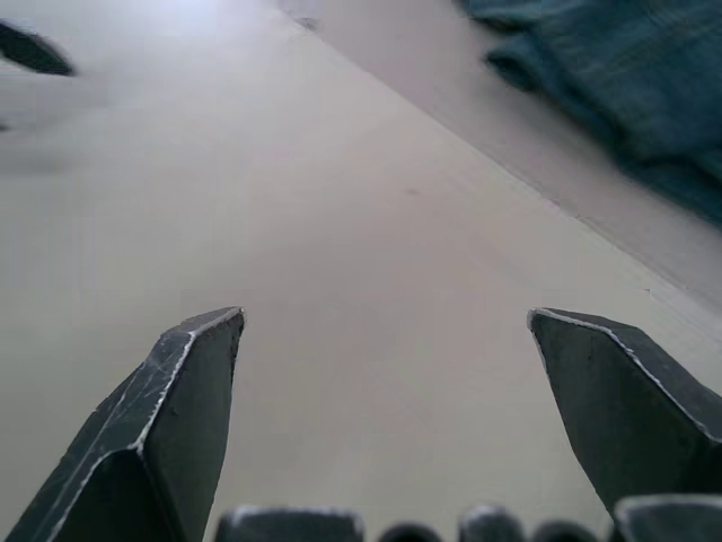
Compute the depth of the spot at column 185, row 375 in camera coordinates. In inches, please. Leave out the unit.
2.7
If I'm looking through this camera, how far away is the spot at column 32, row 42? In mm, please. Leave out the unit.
274
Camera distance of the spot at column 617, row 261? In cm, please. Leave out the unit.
24.9
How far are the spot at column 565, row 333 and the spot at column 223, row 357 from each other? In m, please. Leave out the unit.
0.070
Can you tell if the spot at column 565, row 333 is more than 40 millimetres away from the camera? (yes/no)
yes
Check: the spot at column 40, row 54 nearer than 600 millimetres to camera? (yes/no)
yes
